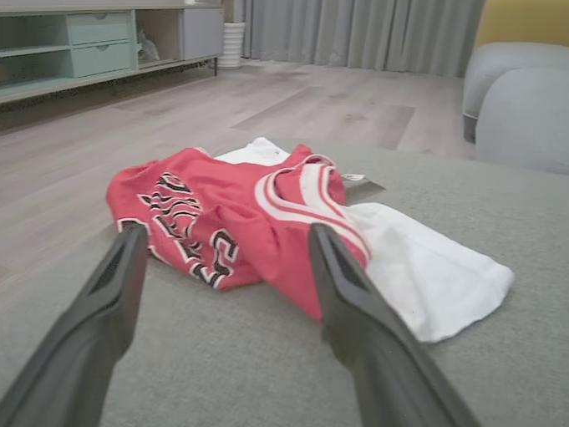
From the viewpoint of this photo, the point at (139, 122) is 1.86 m away.
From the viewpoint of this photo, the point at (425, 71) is 3.51 m away.
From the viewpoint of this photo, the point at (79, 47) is 1.79 m away.
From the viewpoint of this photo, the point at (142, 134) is 1.70 m away.
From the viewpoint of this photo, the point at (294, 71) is 3.30 m away.
